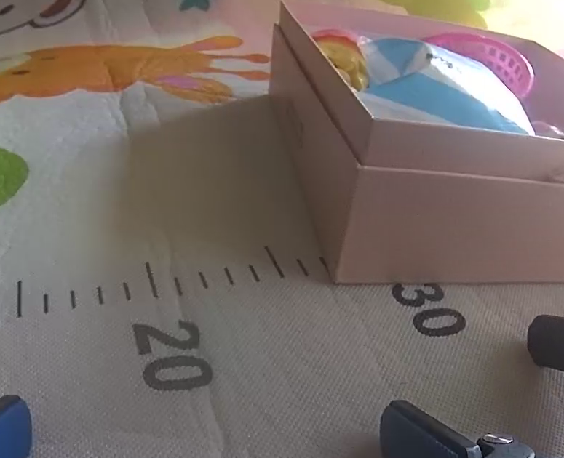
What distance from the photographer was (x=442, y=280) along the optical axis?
219 millimetres

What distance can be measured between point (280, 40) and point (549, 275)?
211mm

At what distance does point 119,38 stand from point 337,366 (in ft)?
1.453

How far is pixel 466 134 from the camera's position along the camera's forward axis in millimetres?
182

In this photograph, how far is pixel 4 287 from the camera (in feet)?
0.614

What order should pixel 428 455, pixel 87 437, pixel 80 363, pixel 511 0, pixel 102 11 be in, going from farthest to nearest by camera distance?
pixel 102 11 → pixel 511 0 → pixel 80 363 → pixel 87 437 → pixel 428 455

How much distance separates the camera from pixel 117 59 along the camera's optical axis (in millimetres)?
416

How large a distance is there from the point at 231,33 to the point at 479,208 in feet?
1.221

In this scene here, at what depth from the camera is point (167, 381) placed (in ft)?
0.535

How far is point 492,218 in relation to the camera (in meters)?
0.203

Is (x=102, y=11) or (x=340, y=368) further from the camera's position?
(x=102, y=11)

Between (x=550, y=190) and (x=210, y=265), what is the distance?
0.140m

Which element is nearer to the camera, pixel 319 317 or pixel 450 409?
pixel 450 409

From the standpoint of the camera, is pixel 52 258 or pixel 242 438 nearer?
pixel 242 438

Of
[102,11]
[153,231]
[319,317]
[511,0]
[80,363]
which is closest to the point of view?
[80,363]

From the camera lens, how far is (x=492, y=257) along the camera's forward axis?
0.215 meters

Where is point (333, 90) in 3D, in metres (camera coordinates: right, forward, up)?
(0.022, 0.217, 0.056)

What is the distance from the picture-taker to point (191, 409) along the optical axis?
6.13 inches

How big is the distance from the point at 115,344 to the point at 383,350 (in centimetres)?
9.2

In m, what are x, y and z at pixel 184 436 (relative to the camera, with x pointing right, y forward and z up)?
(-0.027, 0.147, -0.060)

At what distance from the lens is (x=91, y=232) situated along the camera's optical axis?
8.73 inches

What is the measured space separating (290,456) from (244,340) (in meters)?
0.048

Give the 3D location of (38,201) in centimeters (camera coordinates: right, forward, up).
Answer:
(-11.2, 23.7, 1.5)
